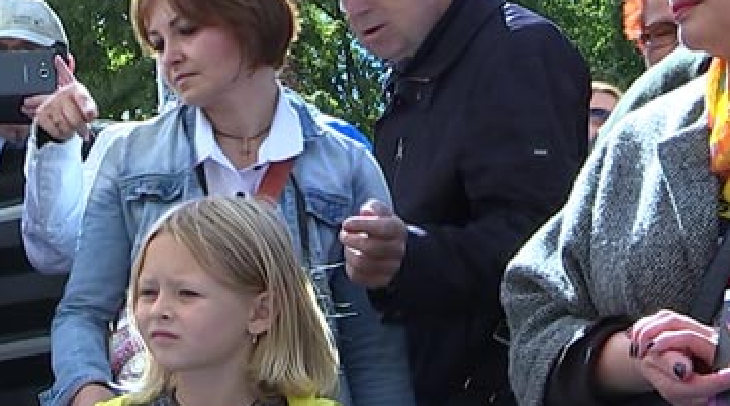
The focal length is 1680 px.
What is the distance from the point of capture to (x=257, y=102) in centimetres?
287

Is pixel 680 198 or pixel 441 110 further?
pixel 441 110

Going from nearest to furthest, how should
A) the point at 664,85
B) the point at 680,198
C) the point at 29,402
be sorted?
the point at 680,198, the point at 664,85, the point at 29,402

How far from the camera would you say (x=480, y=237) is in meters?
2.71

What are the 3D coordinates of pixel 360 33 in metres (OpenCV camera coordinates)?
(-0.01, -0.31, 3.06)

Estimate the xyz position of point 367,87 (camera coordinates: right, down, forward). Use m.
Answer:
(0.03, -1.41, 20.71)

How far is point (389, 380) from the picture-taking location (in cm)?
270

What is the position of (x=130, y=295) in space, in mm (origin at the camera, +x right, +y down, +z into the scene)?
(-359, 143, 2586)

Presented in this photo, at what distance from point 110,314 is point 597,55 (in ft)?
74.1

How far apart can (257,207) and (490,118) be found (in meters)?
0.48

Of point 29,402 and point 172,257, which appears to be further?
point 29,402

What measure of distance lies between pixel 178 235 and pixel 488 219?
1.80 feet

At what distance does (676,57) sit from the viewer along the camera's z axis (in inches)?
94.0

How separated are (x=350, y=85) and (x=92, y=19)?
11.2ft

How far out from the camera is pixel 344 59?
20.1 m

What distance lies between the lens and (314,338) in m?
2.47

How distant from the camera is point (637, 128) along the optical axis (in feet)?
6.99

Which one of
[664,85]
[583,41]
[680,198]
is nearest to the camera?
[680,198]

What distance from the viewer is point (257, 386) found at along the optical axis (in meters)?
2.44

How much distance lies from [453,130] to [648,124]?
75 cm

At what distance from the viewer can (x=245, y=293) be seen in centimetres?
244

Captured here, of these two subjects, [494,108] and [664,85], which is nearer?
[664,85]

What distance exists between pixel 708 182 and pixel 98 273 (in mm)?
1199
